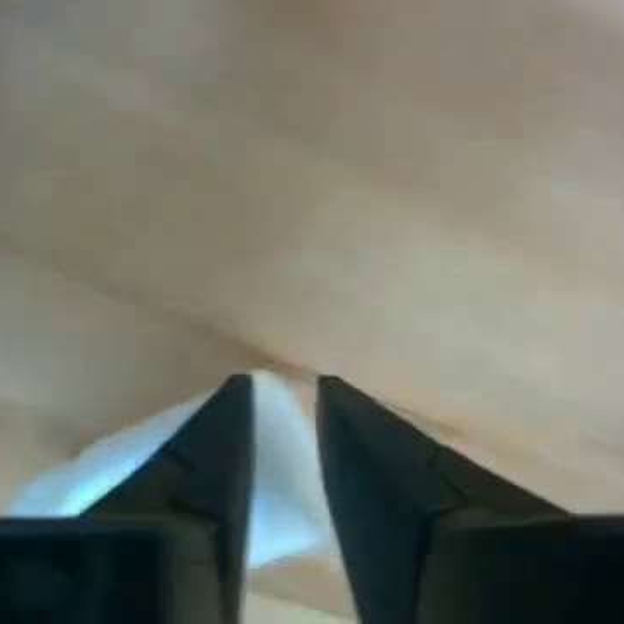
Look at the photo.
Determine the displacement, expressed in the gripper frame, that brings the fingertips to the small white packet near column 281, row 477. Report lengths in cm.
Left 0.0 centimeters, then down 3.9 centimeters, then forward 3.0 centimeters

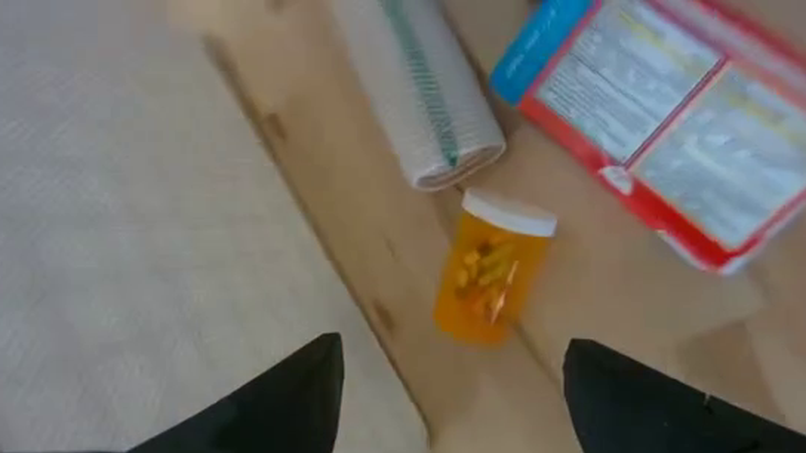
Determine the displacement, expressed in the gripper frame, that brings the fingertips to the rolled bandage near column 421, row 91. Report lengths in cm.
Left 0.5 centimeters, then up 5.8 centimeters, then forward 13.8 centimeters

